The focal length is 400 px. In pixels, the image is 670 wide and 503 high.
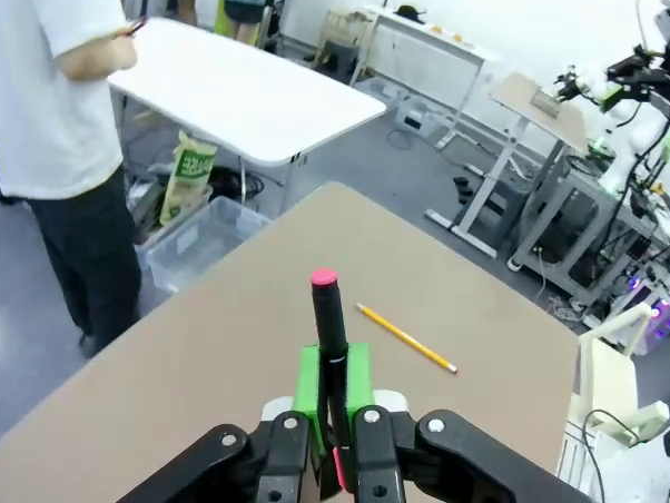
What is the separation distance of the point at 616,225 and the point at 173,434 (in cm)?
254.0

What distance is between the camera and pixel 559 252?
221.4cm

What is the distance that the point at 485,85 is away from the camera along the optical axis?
3604 millimetres

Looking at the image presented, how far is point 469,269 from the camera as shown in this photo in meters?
0.736

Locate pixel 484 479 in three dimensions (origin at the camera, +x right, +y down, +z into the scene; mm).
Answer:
(36, 54, 81)

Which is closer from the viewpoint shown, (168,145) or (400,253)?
(400,253)

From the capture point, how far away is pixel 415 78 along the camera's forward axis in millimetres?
3948

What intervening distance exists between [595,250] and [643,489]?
202.4 centimetres

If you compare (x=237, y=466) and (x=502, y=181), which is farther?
(x=502, y=181)

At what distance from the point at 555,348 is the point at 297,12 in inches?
177.80

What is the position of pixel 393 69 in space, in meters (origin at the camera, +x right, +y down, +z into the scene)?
(0.623, -1.942, 3.994)

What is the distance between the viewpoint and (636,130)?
1637mm

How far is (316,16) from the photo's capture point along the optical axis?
3.959 meters

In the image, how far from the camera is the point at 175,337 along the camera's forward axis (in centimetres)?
47.9

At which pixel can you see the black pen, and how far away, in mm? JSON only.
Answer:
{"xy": [327, 309], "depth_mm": 136}

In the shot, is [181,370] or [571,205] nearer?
[181,370]

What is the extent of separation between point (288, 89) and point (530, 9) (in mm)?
3189

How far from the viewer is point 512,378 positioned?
0.580m
